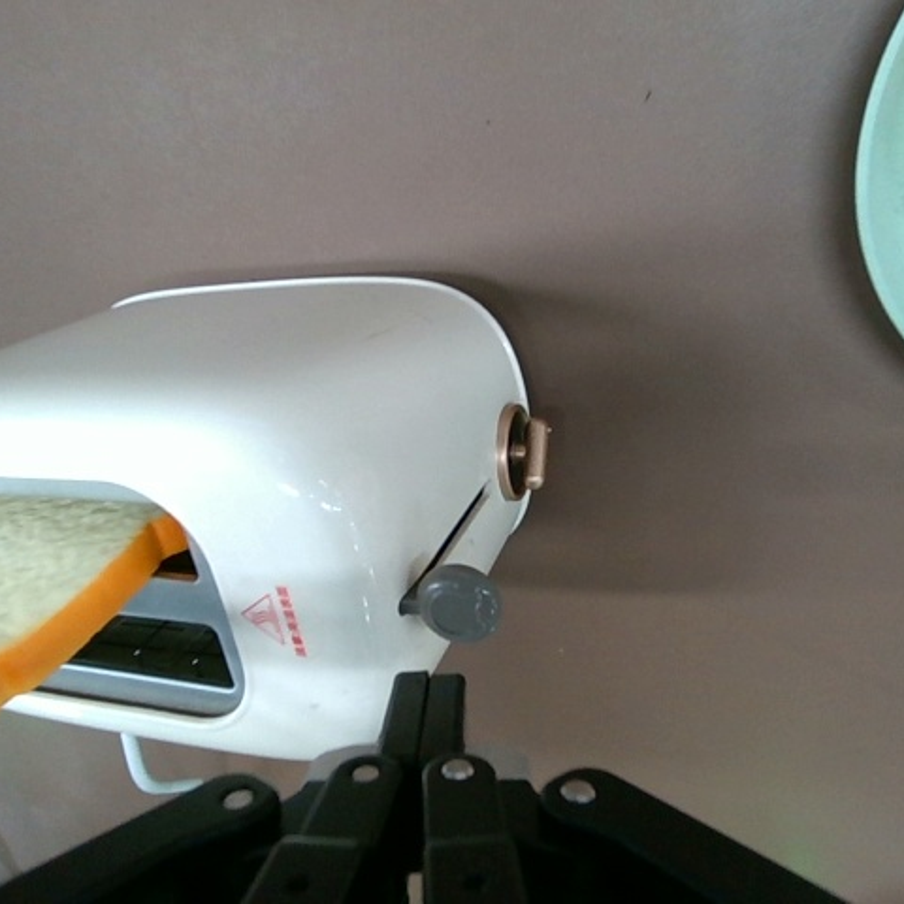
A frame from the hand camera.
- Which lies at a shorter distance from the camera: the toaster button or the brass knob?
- the toaster button
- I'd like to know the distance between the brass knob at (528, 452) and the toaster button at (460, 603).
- 104 mm
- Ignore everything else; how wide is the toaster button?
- 24 mm
